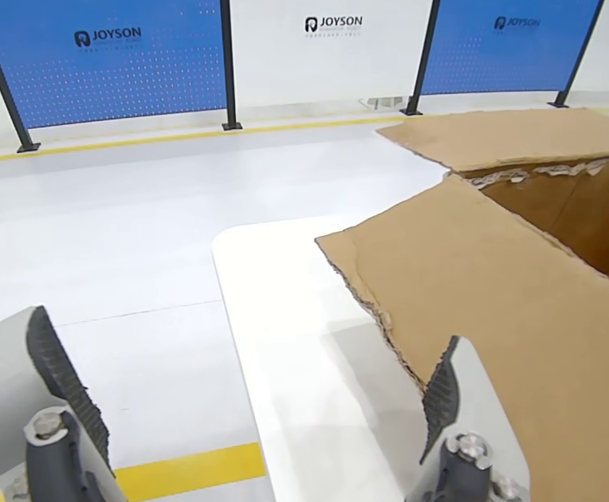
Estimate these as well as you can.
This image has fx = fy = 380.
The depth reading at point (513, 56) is 3.33 metres.
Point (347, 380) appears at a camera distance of 0.34 metres.
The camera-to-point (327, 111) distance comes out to 3.16 metres.
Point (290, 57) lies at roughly 2.83 metres from the camera.
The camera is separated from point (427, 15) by 2.96 metres.
